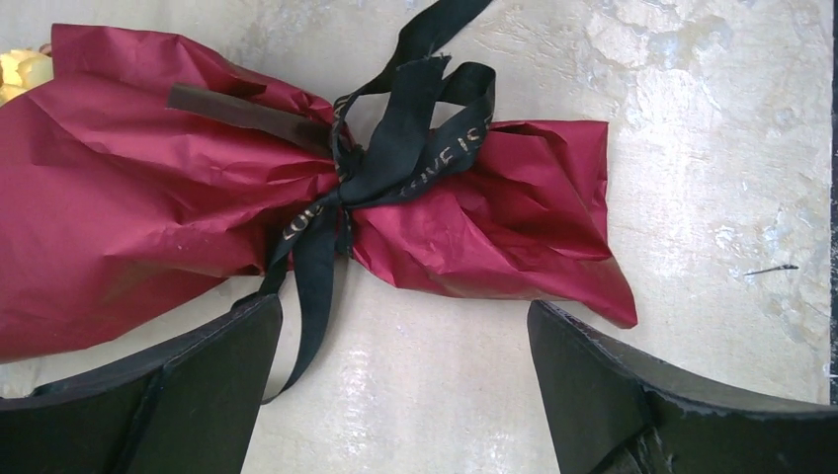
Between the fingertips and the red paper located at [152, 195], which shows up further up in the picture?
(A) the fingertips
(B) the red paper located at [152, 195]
B
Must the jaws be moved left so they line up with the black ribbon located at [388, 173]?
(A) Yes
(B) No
A
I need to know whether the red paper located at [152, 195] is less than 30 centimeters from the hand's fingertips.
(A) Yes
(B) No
A
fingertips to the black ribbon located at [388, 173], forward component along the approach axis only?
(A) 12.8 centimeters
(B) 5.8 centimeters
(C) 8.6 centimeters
C
